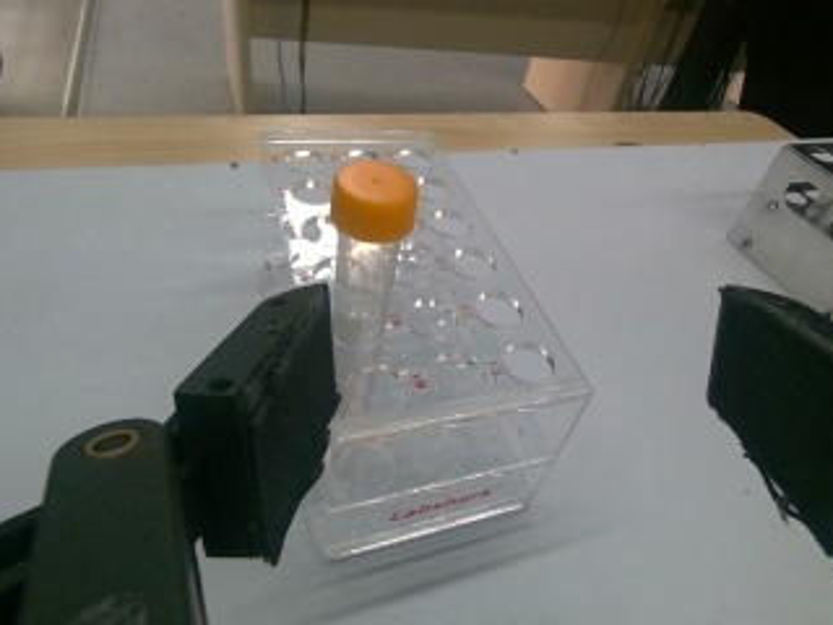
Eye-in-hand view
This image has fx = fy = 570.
- Can you estimate how wide the orange cap @ (376, 191) actually is? A rough figure will do.
- A grasp on the orange cap @ (376, 191) requires a jaw opening of about 20 mm.
